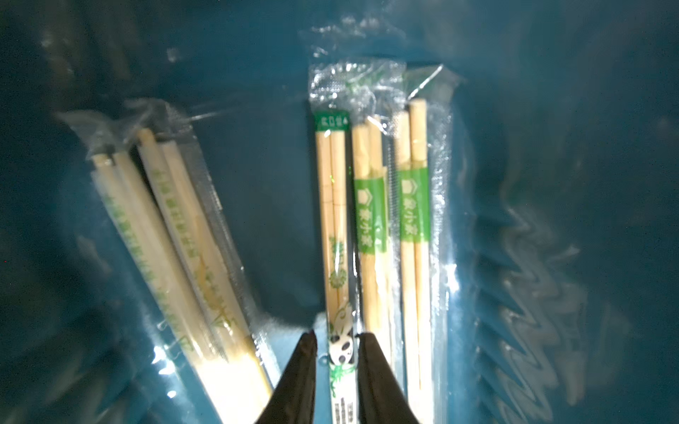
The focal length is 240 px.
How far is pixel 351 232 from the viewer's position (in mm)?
84

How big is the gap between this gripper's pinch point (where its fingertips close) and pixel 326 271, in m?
0.034

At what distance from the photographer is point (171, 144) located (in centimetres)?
7.6

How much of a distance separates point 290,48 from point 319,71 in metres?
0.011

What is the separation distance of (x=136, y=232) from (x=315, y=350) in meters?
0.073

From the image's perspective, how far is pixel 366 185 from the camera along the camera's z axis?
76mm

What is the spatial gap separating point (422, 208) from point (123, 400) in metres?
0.122

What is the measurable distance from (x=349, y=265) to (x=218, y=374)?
68 millimetres

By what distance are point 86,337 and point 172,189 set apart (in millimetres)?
50

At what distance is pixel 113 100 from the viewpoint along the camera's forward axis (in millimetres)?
69

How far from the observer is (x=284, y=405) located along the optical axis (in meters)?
0.061

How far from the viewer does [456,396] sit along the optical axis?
0.407 feet

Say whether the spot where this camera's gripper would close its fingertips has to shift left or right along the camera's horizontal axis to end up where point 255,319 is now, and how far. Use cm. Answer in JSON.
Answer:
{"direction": "left", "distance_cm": 3.5}

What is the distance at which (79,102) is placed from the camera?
6.4cm

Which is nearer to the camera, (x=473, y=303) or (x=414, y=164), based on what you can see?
(x=414, y=164)

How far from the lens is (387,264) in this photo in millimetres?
85

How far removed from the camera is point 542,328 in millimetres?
82

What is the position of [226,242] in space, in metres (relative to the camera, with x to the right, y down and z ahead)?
(-0.042, 0.011, 0.088)

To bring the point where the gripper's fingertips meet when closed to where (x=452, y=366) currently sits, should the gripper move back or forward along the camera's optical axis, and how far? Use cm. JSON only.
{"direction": "forward", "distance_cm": 2.3}

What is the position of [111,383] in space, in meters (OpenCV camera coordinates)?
(-0.076, 0.054, 0.079)

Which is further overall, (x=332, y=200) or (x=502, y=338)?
(x=502, y=338)

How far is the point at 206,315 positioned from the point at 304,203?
0.183 ft

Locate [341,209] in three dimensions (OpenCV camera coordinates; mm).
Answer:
(1, 0, 78)

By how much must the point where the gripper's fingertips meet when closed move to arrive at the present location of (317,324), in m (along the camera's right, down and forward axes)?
(-0.009, -0.005, 0.007)
